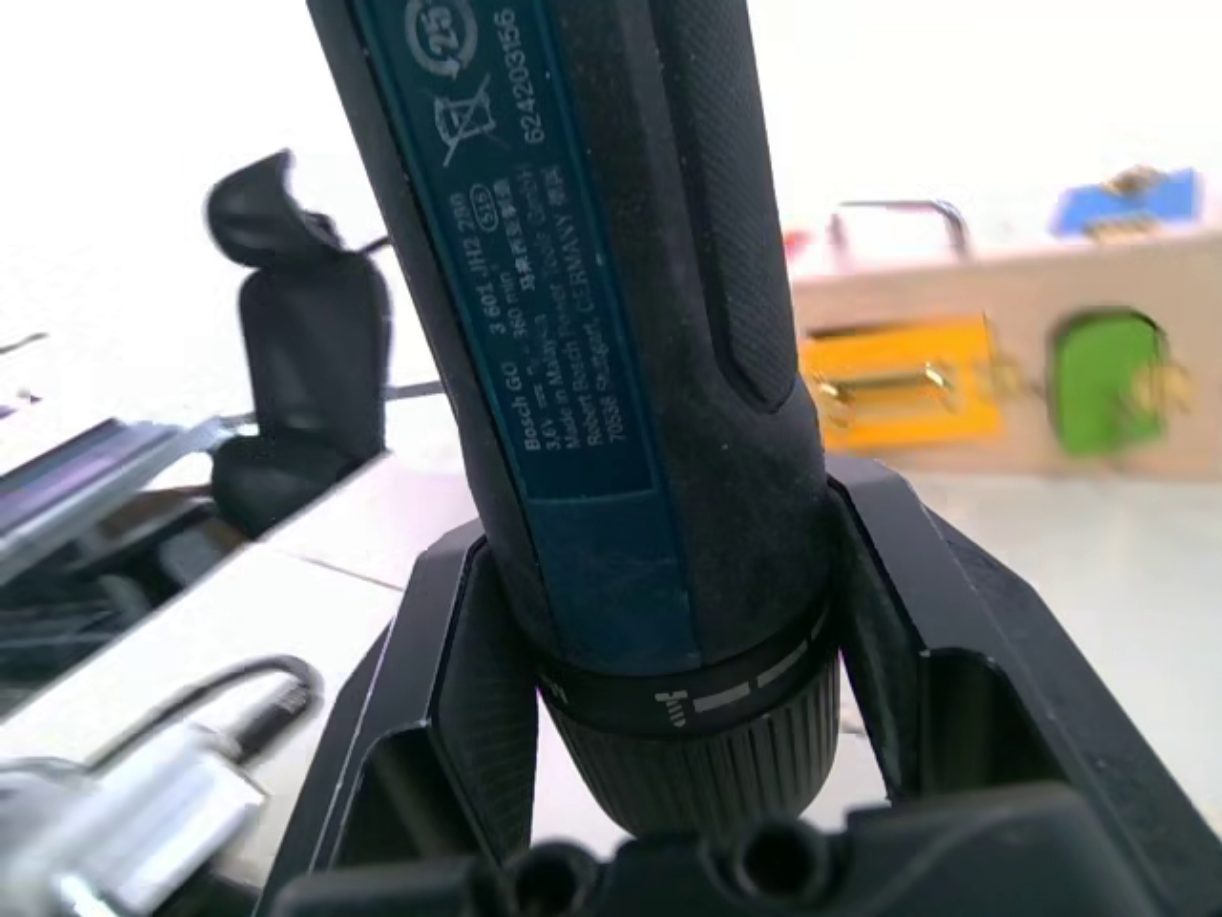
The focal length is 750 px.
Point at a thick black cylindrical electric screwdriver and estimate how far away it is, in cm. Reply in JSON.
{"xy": [566, 151], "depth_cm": 5.6}
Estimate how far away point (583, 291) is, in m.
0.06
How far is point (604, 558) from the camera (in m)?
0.07
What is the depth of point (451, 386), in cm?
6.6
